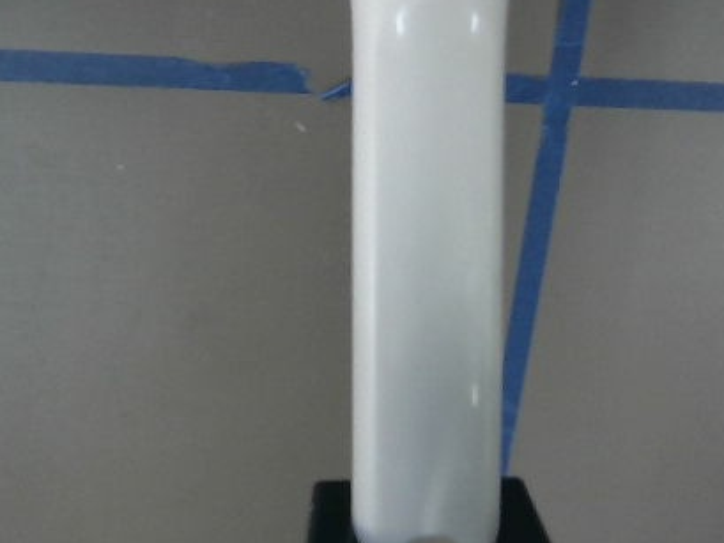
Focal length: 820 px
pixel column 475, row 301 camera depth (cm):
12.6
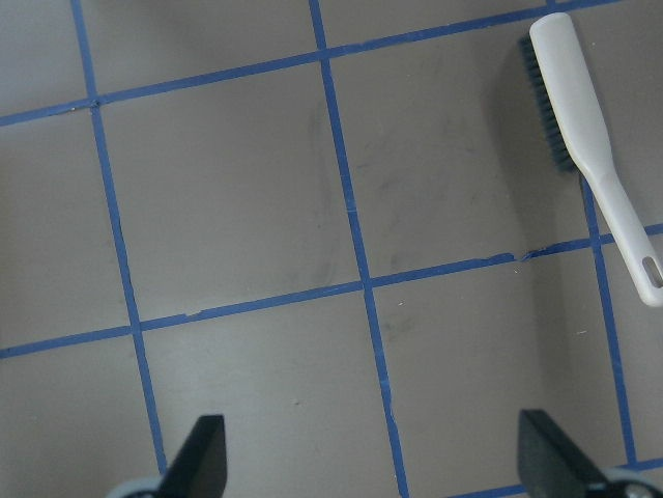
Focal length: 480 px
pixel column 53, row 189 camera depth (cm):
49.8
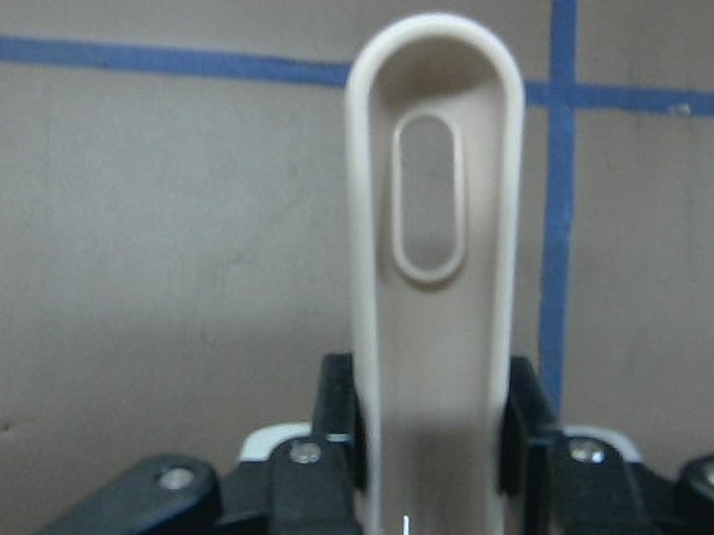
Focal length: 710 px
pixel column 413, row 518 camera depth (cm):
16.0
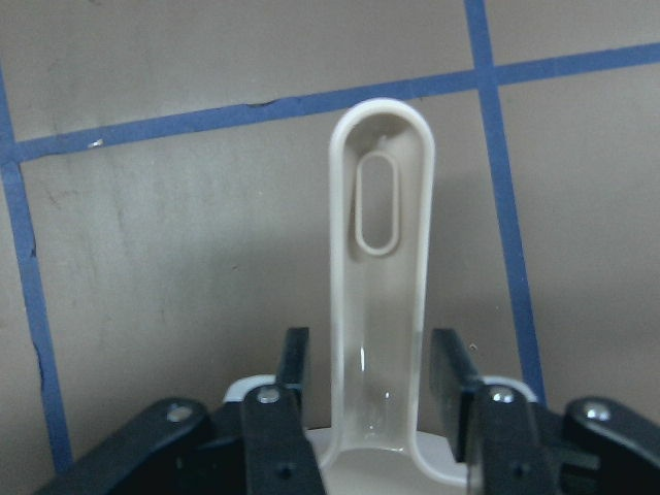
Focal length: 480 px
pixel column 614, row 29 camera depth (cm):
23.8
